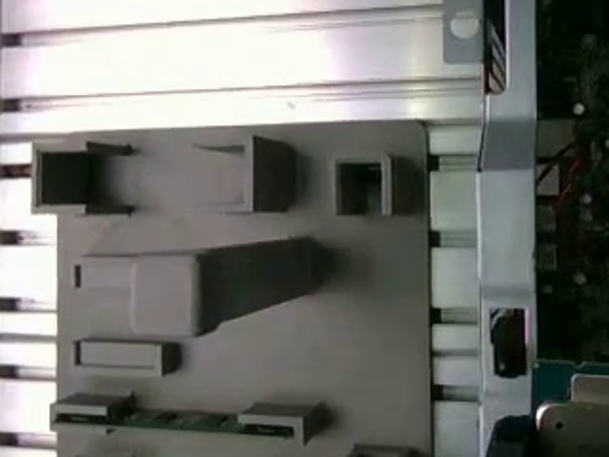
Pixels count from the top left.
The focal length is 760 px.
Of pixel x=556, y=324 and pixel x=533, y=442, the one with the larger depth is pixel x=556, y=324.
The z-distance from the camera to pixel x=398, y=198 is 0.378 m.
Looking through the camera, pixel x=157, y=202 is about 0.438 m away.
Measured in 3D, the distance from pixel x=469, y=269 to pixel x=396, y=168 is 0.064 m.
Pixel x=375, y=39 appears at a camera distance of 0.397 m.
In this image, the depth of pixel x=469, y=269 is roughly 0.383 m.
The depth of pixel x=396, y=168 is 0.390 m.
